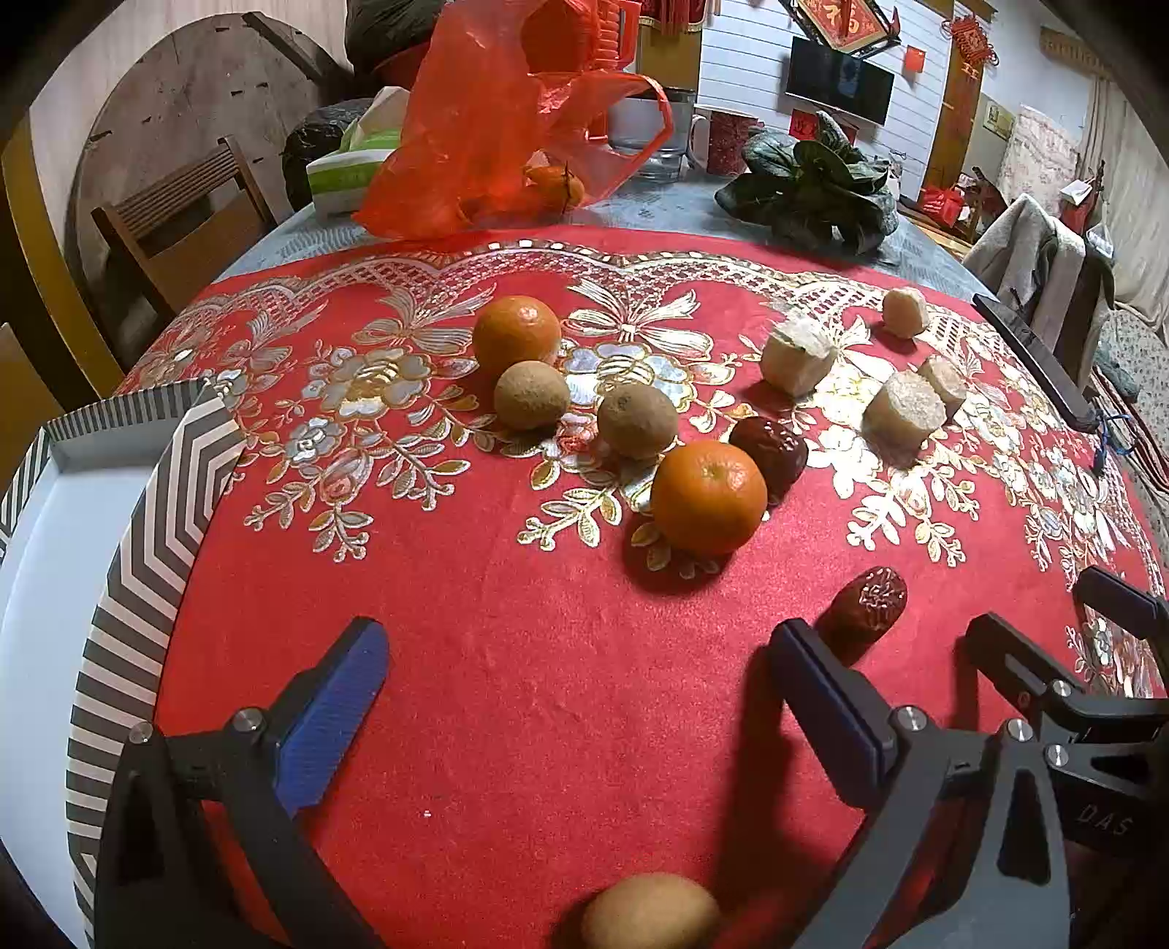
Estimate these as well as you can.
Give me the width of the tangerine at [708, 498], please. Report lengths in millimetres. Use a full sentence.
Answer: The tangerine at [708, 498] measures 31 mm across.
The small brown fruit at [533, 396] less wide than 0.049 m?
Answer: Yes.
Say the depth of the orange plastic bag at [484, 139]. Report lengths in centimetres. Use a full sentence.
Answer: From the viewpoint of this photo, the orange plastic bag at [484, 139] is 20.8 cm away.
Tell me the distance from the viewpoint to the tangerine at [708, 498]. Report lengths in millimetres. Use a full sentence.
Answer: In this image, the depth of the tangerine at [708, 498] is roughly 111 mm.
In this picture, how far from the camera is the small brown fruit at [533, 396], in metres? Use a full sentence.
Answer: The small brown fruit at [533, 396] lies at roughly 0.142 m from the camera.
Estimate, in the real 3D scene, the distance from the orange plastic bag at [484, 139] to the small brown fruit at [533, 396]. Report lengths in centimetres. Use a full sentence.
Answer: From the orange plastic bag at [484, 139] to the small brown fruit at [533, 396] it is 20.1 cm.
